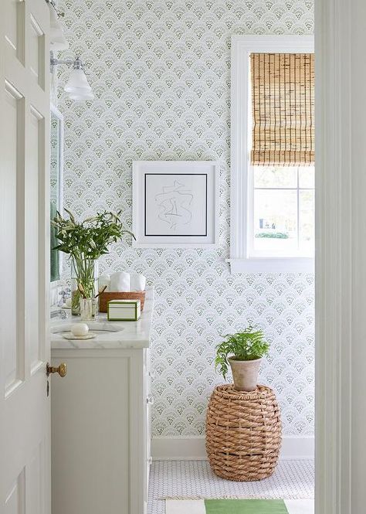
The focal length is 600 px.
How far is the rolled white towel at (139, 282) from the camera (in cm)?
318.6
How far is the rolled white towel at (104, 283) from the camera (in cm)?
313.7
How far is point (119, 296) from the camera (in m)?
3.031
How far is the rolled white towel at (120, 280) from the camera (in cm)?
306.1
